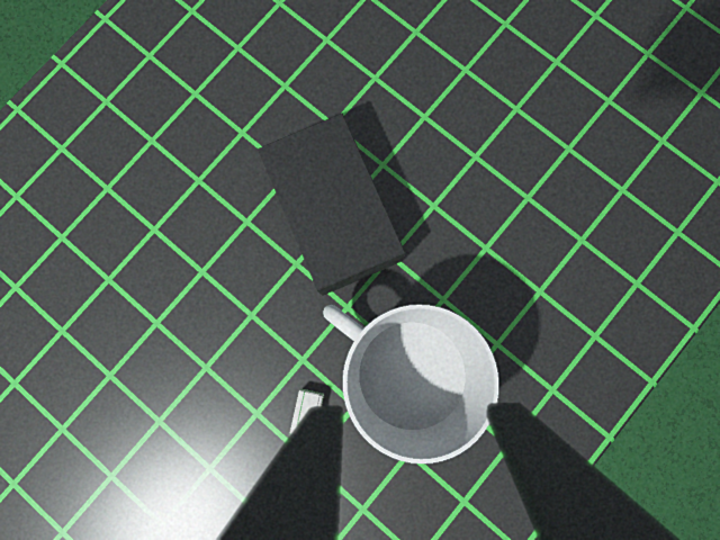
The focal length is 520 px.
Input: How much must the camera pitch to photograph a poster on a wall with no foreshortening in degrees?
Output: 82
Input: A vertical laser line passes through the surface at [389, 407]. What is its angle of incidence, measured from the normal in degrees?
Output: 0
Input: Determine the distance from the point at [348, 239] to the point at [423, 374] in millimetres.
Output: 108
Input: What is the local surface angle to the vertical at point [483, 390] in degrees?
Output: 4
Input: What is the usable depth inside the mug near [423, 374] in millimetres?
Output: 66
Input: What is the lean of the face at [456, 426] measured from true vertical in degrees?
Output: 5
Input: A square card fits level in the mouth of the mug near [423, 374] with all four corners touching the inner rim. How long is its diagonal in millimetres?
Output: 84
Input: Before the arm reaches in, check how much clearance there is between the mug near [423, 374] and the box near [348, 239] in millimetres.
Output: 12
